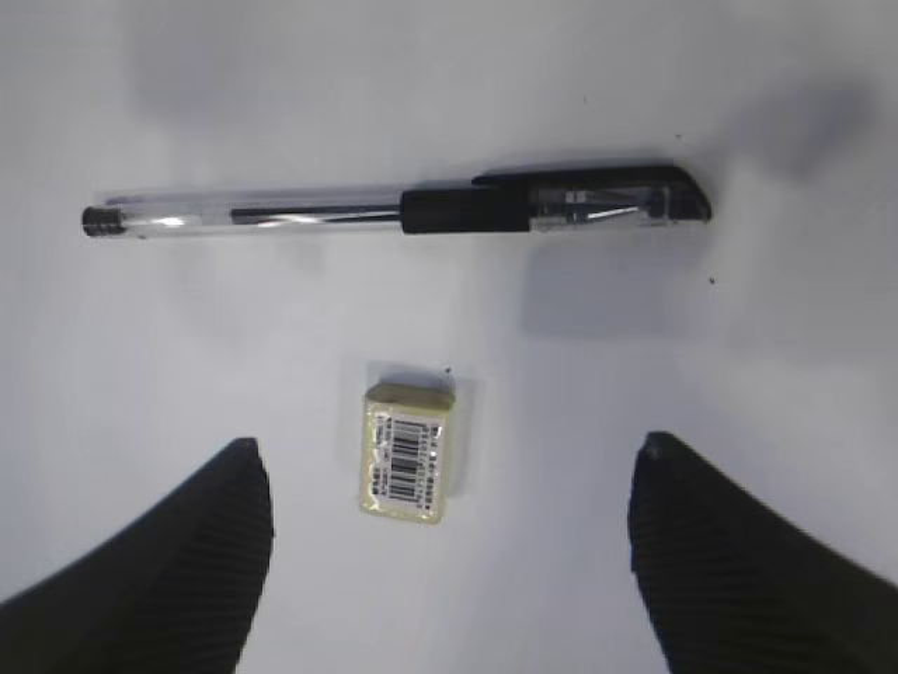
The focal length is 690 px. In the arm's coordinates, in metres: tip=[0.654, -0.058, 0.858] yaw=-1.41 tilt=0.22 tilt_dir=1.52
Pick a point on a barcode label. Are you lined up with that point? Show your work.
Barcode label: at (410, 441)
Going straight down, the gripper lands at: (488, 329)
Offset right in the image ≈ -0.017 m
Offset up in the image ≈ -0.026 m
Image right, in the arm's axes = (cos(yaw), sin(yaw)) = (cos(-1.41), sin(-1.41)) = (0.160, -0.987)
Image up, in the arm's axes = (-sin(yaw), cos(yaw)) = (0.987, 0.160)
Move = offset right × image right + offset up × image up = -0.017 × (0.160, -0.987) + (-0.026) × (0.987, 0.160) = (-0.028, 0.013) m
Goal = tip + move = (0.654, -0.058) + (-0.028, 0.013) = (0.626, -0.045) m
Distance to move = √((-0.028)² + 0.013²) = 0.031 m
Lined up (within 0.02 m)? 0.031 ≥ 0.02, so no
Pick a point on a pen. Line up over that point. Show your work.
Pen: at (634, 195)
Going straight down, the gripper lands at: (488, 329)
Offset right in the image ≈ 0.031 m
Offset up in the image ≈ 0.035 m
Image right, in the arm's axes = (cos(yaw), sin(yaw)) = (cos(-1.41), sin(-1.41)) = (0.160, -0.987)
Image up, in the arm's axes = (-sin(yaw), cos(yaw)) = (0.987, 0.160)
Move = offset right × image right + offset up × image up = 0.031 × (0.160, -0.987) + 0.035 × (0.987, 0.160) = (0.040, -0.025) m
Goal = tip + move = (0.654, -0.058) + (0.040, -0.025) = (0.694, -0.083) m
Distance to move = √(0.040² + (-0.025)²) = 0.047 m
Lined up before moving (within 0.02 m)? 0.047 ≥ 0.02, so no
